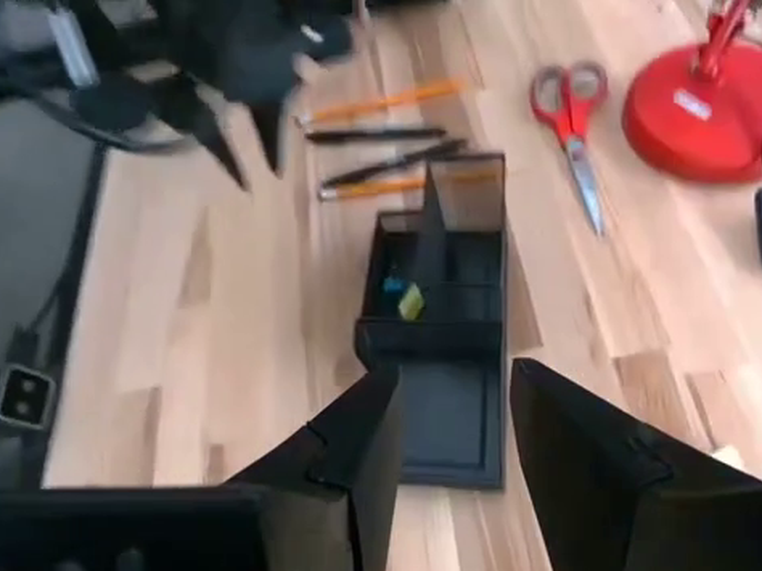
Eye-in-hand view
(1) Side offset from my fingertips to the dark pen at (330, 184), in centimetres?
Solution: Should be 9.1 cm left.
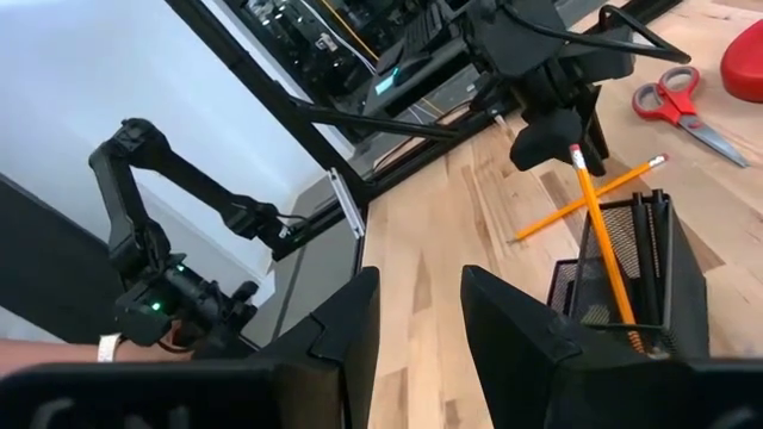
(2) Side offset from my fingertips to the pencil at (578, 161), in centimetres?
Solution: Should be 13.2 cm right.
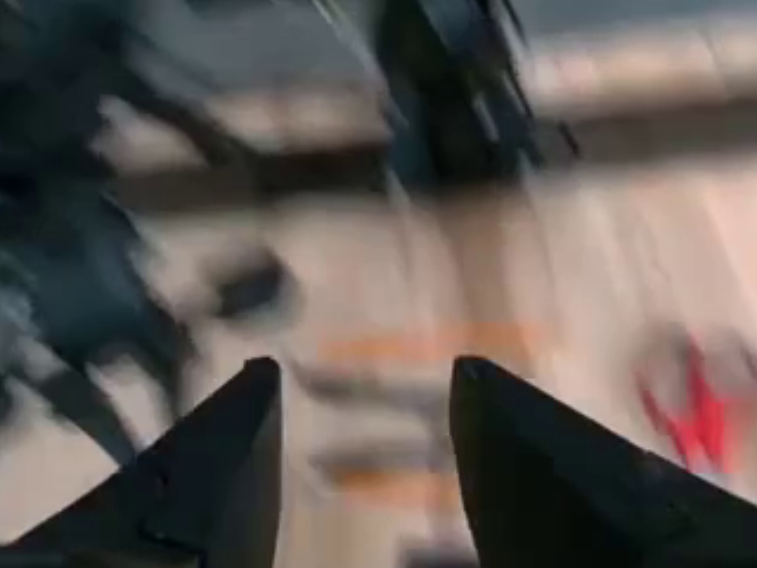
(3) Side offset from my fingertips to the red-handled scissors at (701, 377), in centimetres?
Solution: Should be 23.5 cm right.
